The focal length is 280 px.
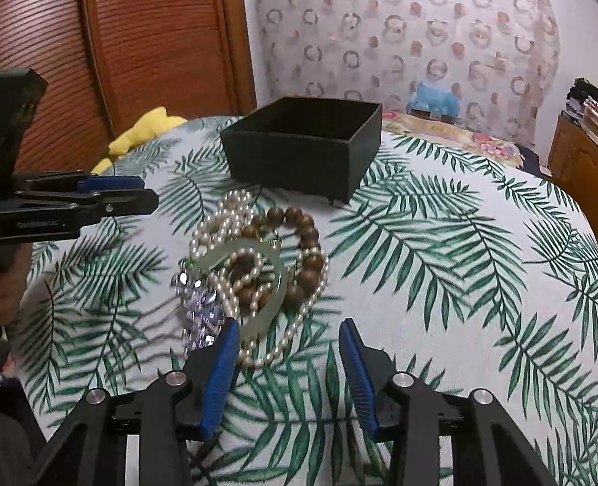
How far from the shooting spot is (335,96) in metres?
2.00

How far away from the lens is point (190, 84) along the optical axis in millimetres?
1055

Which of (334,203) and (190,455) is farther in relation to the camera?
(334,203)

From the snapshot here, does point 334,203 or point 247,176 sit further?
point 247,176

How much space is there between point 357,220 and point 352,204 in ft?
0.07

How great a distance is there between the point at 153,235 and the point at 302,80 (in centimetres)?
224.5

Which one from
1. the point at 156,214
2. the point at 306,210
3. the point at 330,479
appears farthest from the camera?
the point at 156,214

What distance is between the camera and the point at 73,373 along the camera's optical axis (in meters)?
0.13

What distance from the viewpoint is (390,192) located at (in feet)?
0.80

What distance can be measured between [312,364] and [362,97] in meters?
2.20

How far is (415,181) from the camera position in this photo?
25.7 centimetres

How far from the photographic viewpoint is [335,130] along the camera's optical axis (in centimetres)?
31.5

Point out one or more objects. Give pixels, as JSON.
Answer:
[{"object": "pale green bangle", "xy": [273, 287]}, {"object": "brown wooden bead bracelet", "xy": [304, 242]}]

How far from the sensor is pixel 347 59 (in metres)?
1.76

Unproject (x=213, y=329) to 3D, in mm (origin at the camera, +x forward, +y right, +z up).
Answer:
(137, -45, -45)

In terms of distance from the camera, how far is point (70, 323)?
0.529 ft

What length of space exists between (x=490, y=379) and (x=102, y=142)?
117.3cm

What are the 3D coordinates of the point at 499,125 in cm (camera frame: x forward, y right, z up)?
(147.7, 144.0, 86.4)
